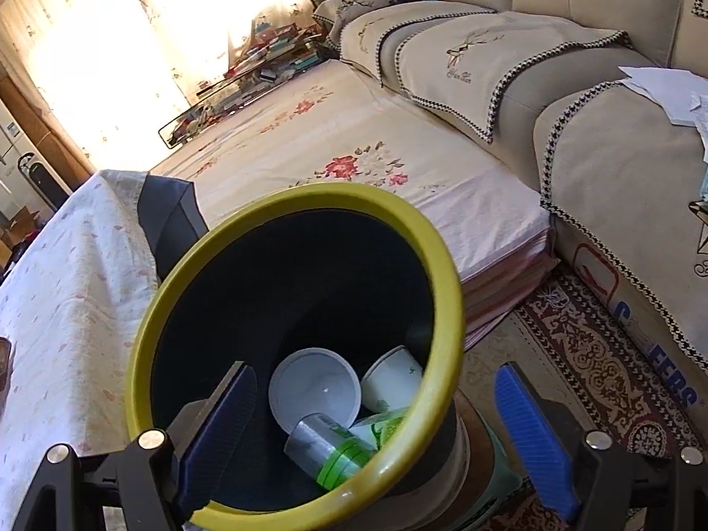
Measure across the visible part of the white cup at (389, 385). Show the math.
Actual size ≈ 6.9 cm
Opposite edges: (366, 408), (416, 361)
Size in the image = √((416 - 366)² + (408 - 361)²) = 69 px
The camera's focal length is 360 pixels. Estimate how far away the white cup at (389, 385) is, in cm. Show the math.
Depth = focal length × actual size / size in the image = 360 × 6.9 / 69 = 36.0 cm
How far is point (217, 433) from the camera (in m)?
0.084
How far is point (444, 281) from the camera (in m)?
0.169
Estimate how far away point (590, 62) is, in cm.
62.6
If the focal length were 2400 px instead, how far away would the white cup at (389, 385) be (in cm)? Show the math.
Depth = focal length × actual size / size in the image = 2400 × 6.9 / 69 = 240.0 cm
